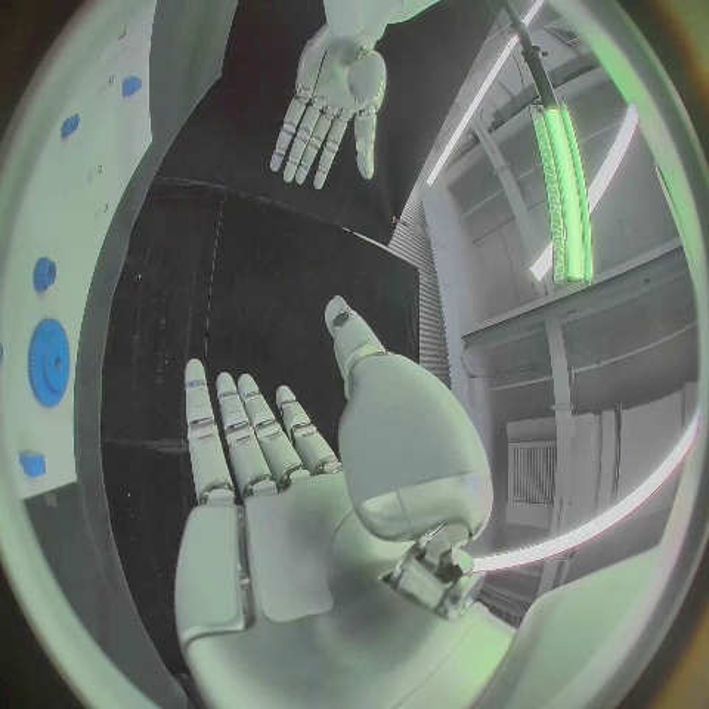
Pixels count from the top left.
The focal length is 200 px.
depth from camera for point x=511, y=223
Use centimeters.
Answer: 176.8 cm
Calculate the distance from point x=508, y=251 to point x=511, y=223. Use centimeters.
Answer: 31.8 cm
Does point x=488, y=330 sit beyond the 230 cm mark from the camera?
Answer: no
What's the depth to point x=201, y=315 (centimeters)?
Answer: 59.2 cm
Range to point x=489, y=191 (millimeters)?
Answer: 1775 mm
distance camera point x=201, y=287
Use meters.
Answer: 0.591 m
